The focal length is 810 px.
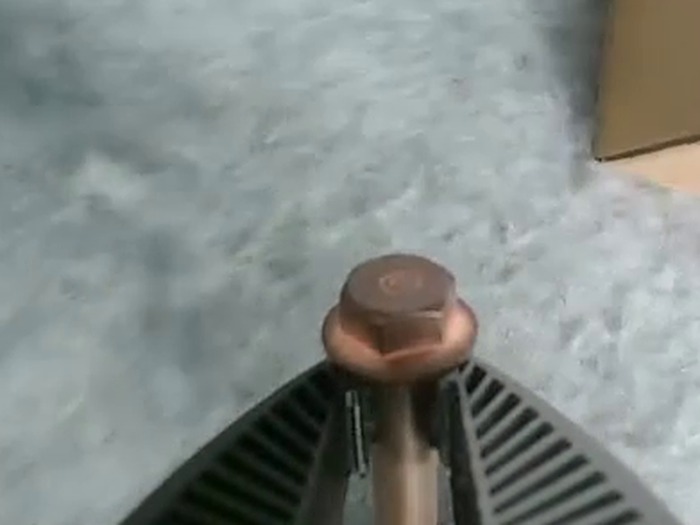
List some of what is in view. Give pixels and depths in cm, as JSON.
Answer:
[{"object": "bolt", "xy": [400, 327], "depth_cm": 10.4}]

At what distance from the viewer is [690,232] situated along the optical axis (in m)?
0.275

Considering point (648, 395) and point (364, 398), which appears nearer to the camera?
point (364, 398)

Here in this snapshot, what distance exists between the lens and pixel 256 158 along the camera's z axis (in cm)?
21.1

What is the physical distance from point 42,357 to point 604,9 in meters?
0.203

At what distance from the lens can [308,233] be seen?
21.5 centimetres

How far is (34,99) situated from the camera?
0.191 m

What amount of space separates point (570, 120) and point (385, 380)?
0.175 metres

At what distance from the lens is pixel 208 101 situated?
0.207 meters

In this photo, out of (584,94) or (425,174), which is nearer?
(425,174)

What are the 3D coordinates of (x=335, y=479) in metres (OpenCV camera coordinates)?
(-0.002, 0.028, 0.107)

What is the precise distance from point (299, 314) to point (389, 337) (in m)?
0.109

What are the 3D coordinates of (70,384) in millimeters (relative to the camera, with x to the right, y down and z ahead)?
(-62, 27, 189)

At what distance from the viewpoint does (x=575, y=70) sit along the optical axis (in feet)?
0.851

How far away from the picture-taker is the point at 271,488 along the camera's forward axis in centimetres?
9.8

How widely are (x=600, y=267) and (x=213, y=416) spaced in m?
0.132

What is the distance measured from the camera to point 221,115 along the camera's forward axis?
0.684 ft

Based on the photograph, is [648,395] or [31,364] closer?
[31,364]
